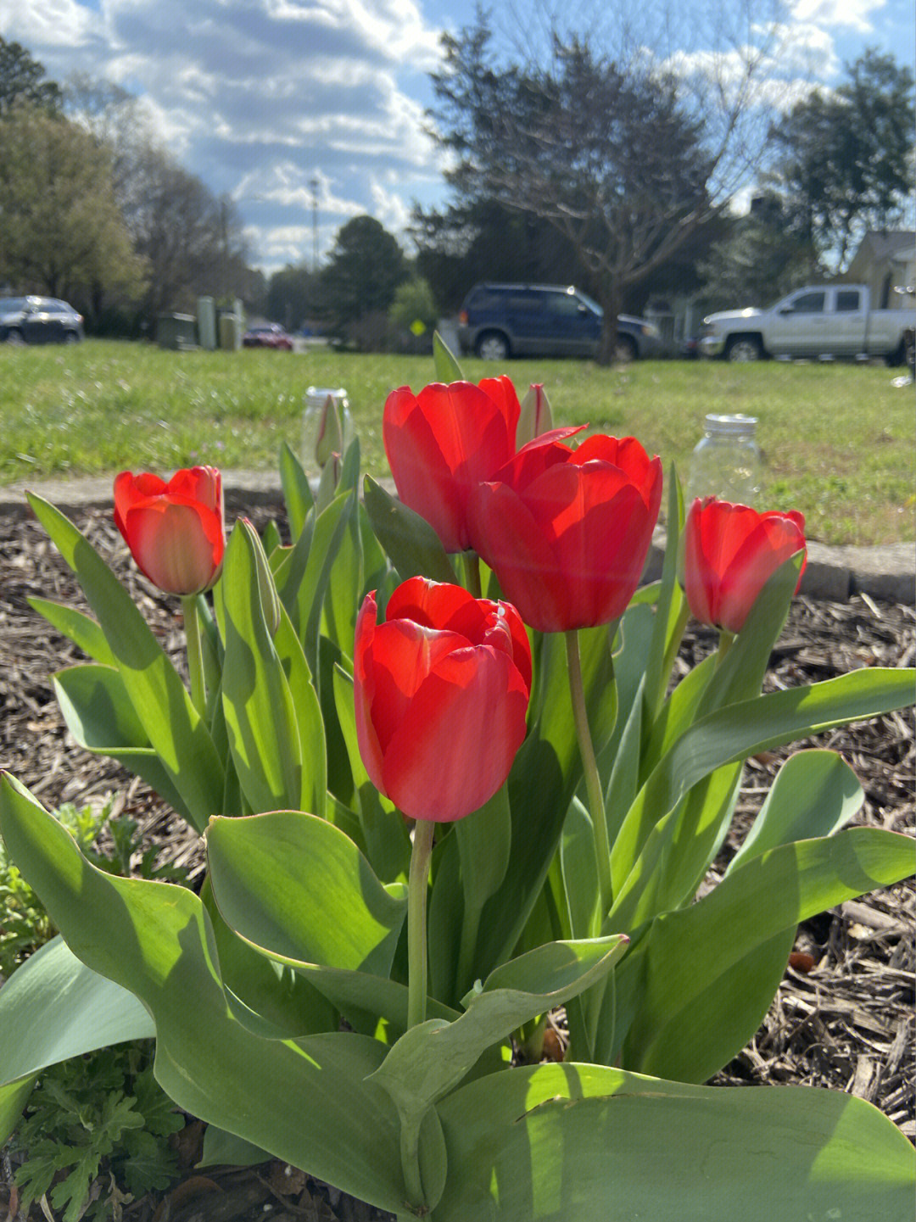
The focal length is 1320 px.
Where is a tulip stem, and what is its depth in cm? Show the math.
Location: (591, 772)
Edges: (572, 631), (603, 919)
Apparent size = sqrt((603 - 572)**2 + (919 - 631)**2) = 290 px
Actual size ~ 13.0 cm
Depth = focal length * actual size / apparent size = 1320 * 13.0 / 290 = 59.2 cm
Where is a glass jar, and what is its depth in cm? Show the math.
Location: (727, 460)
Edges: (718, 498), (739, 415)
Apparent size = sqrt((739 - 718)**2 + (498 - 415)**2) = 86 px
Actual size ~ 10.1 cm
Depth = focal length * actual size / apparent size = 1320 * 10.1 / 86 = 155.0 cm
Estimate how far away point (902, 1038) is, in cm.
80.0
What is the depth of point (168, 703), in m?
0.73
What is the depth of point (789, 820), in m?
0.73
